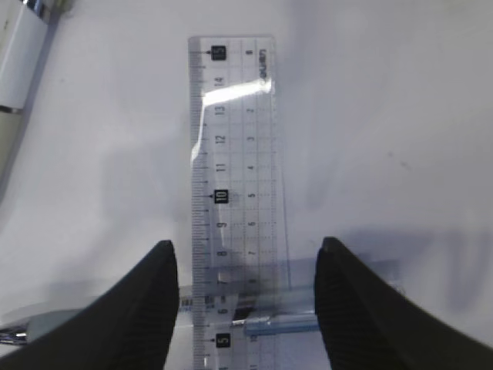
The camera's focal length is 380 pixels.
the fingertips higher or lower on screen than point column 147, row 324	Higher.
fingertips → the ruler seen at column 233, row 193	2.3 centimetres.
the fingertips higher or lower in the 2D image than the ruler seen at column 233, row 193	Lower.
